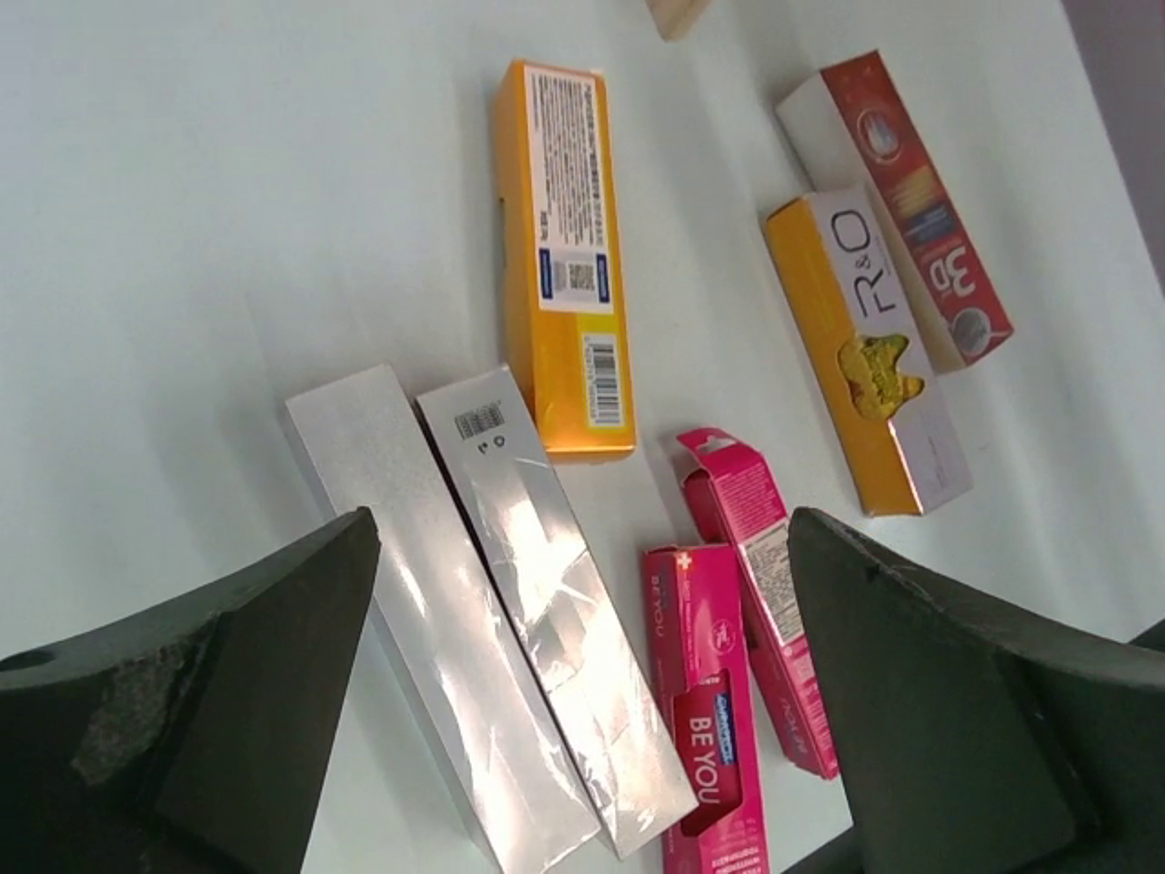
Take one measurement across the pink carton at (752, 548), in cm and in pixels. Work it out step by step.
Physical size ≈ 17.6 cm
Edges: (706, 428), (836, 764)
Size in the image = √((836 - 706)² + (764 - 428)²) = 360 px
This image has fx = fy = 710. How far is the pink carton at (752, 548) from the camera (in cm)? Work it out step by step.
Depth = focal length × physical size / size in the image = 710 × 17.6 / 360 = 34.7 cm
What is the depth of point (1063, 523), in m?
0.491
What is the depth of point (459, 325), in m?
0.339
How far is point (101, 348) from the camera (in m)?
0.279
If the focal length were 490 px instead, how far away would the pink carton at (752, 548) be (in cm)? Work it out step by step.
Depth = focal length × physical size / size in the image = 490 × 17.6 / 360 = 24.0 cm
